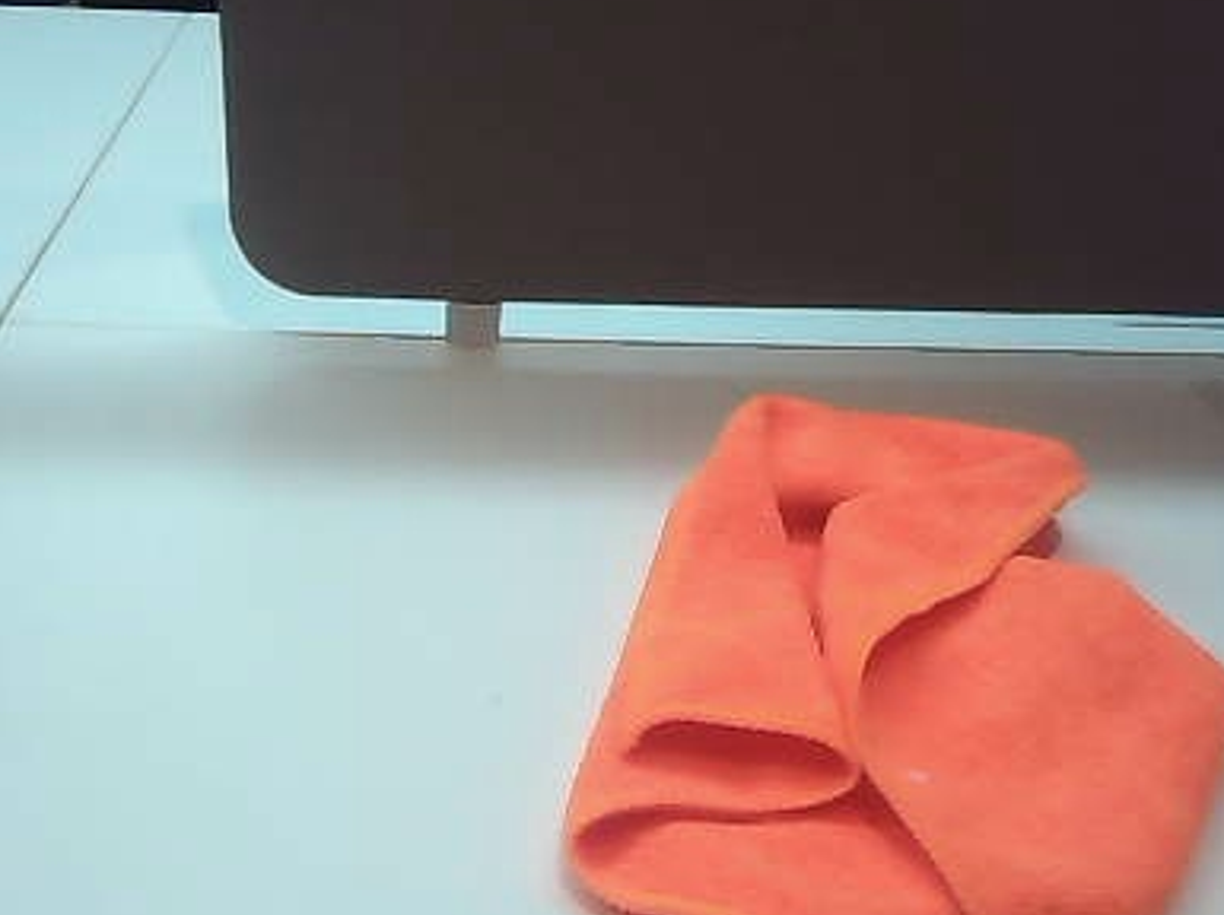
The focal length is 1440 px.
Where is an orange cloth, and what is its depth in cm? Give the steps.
Location: (901, 741)
Edges: (632, 631), (1195, 830)
Apparent span = √((1195 − 632)² + (830 − 631)²) = 597 px
True span ≈ 14.5 cm
Depth = focal length × true span / apparent span = 1440 × 14.5 / 597 = 35.0 cm
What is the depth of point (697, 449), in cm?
53.9
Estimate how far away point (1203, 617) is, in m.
0.451
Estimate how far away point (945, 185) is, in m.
0.589
